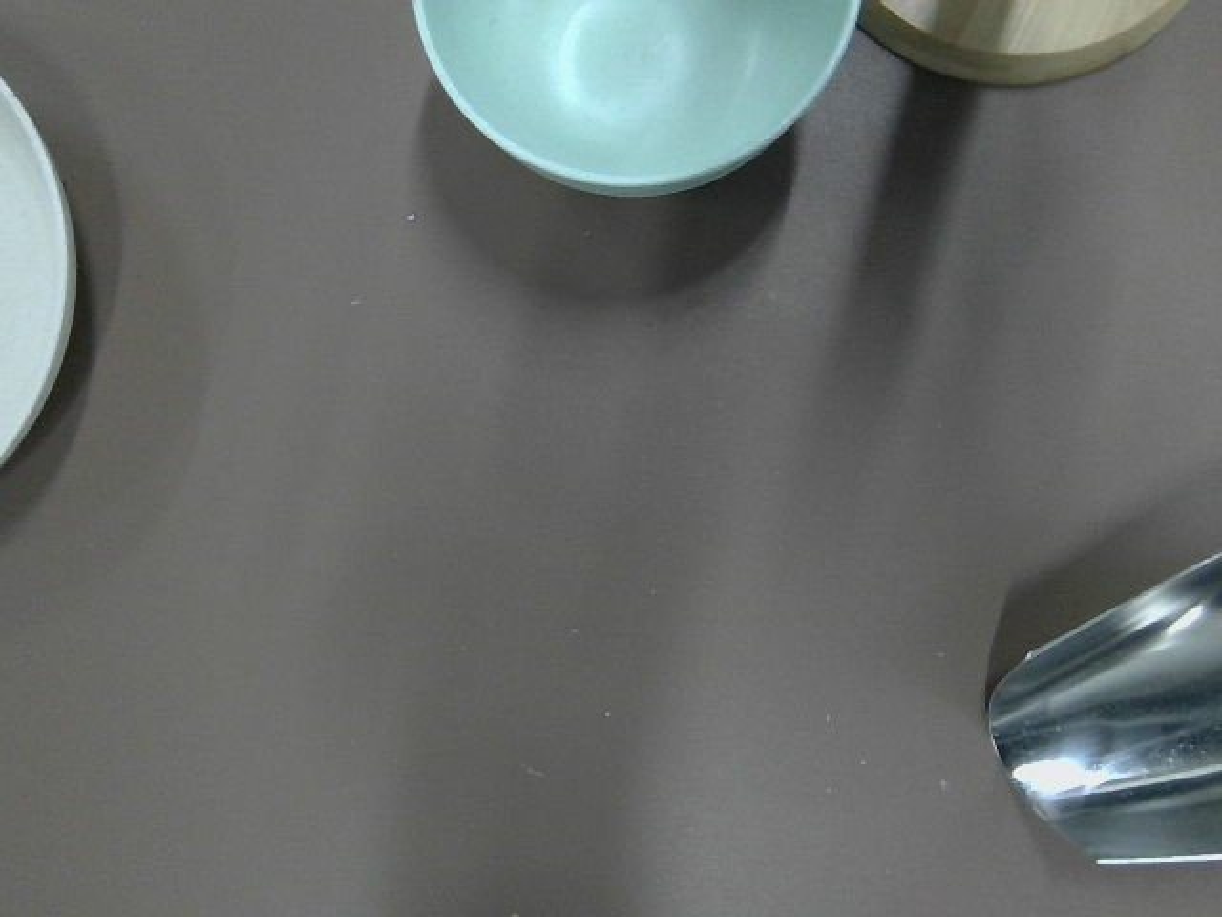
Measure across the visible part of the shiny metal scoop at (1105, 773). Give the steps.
True size ≈ 8.1 cm
Edge pixels: (1105, 614), (1105, 862)
Size in pixels = 862 − 614 = 248 px
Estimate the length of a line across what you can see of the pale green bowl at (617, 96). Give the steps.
True size ≈ 10.7 cm
Edge pixels: (453, 98), (814, 98)
Size in pixels = 814 − 453 = 361 px
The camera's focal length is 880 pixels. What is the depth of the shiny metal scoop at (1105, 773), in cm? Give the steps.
Distance from the camera = focal length × true size ÷ size in pixels = 880 × 8.1 ÷ 248 = 28.7 cm
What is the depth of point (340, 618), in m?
0.314
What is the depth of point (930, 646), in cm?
30.3
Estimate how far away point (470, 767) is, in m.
0.308
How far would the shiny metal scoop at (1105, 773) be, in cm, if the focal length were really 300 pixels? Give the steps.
Distance from the camera = focal length × true size ÷ size in pixels = 300 × 8.1 ÷ 248 = 9.8 cm
